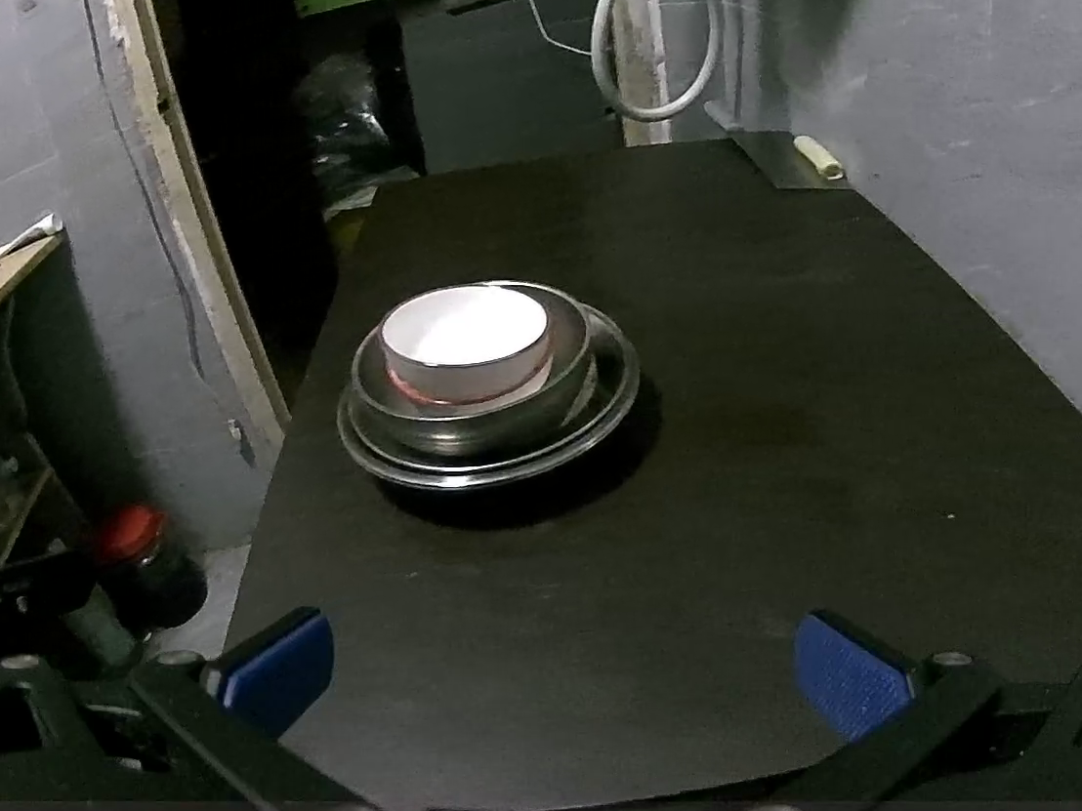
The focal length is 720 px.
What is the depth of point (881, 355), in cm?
40.6
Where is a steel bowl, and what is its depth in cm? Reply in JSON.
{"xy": [437, 429], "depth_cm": 32.5}
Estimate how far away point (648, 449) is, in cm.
36.5
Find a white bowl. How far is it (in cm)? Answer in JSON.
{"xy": [476, 342], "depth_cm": 33.8}
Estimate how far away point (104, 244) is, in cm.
94.0
